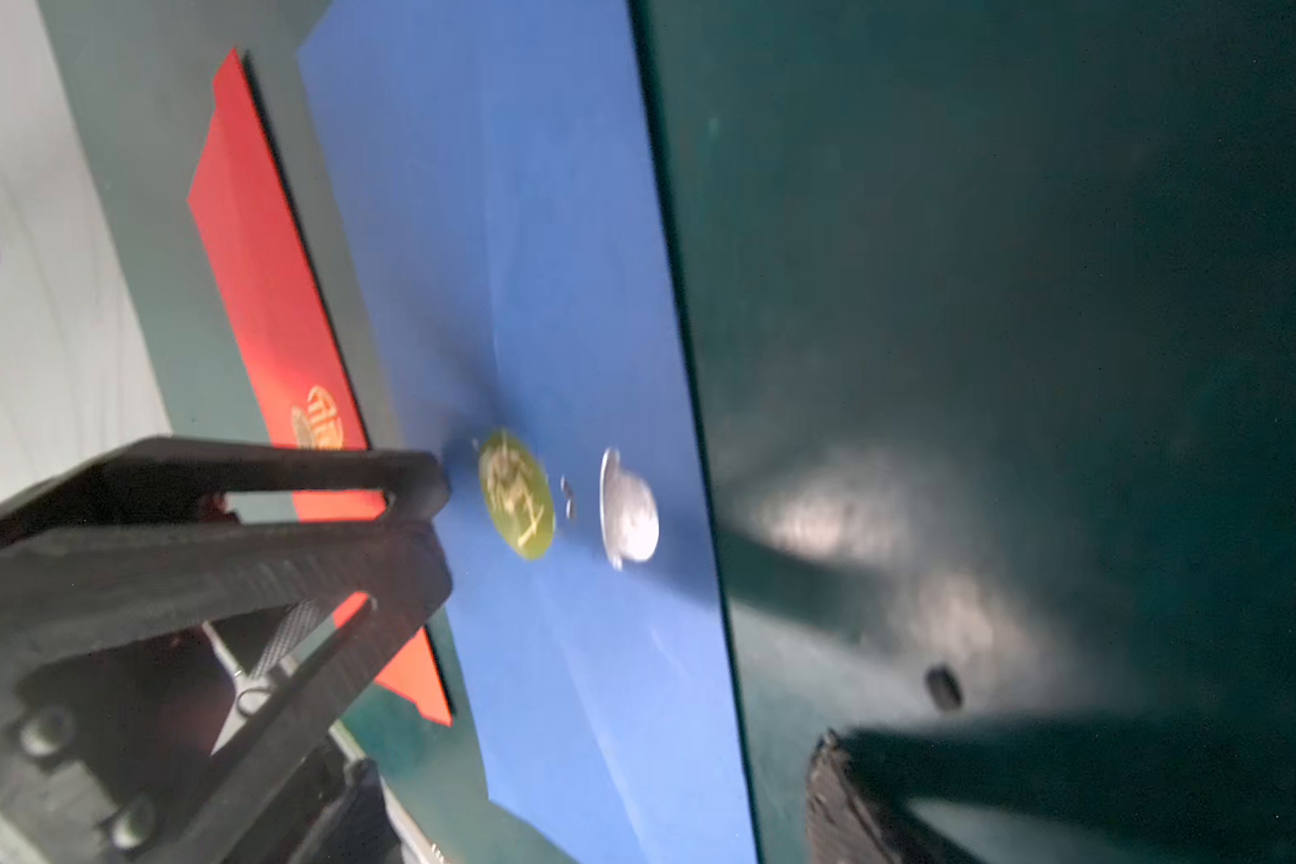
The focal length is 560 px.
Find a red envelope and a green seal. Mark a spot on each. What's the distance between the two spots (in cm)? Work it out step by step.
Red envelope: pixel (234, 198), depth: about 21.0 cm
Green seal: pixel (513, 476), depth: about 13.3 cm
Difference in the image plane: about 15.0 cm
Depth difference = 21.0 - 13.3 = 7.7 cm
Total distance = sqrt(difference in the image plane^2 + depth difference^2) = sqrt(15.0^2 + 7.7^2) = 16.9 cm
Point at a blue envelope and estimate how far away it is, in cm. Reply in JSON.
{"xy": [474, 86], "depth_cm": 10.6}
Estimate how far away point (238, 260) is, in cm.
22.8
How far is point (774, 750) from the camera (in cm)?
10.0
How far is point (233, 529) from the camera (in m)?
0.101
